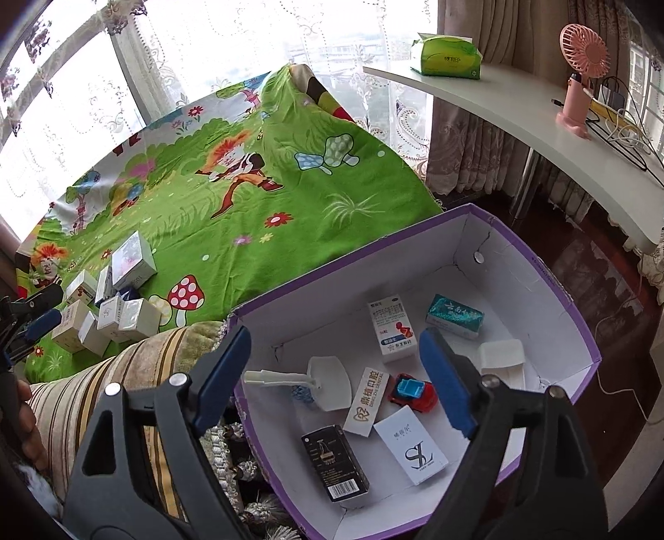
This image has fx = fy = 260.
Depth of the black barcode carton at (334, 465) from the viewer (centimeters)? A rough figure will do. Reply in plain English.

The camera is separated from the black barcode carton at (334, 465) by 19 cm.

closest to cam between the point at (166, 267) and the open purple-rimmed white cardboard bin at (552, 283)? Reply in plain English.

Depth-wise, of the point at (166, 267) and the open purple-rimmed white cardboard bin at (552, 283), the nearer is the open purple-rimmed white cardboard bin at (552, 283).

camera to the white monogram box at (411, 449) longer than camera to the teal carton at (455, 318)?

nope

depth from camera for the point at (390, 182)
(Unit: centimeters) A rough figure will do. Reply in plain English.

Relative to the camera, the point at (390, 182) sits at a depth of 31 cm.

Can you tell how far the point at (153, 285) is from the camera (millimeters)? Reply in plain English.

Along the camera's viewing axis, the point at (153, 285) is 286 mm out.

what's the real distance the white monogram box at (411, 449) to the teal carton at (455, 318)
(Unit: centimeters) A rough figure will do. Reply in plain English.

As the crow flies, the white monogram box at (411, 449) to the teal carton at (455, 318) is 16 cm.

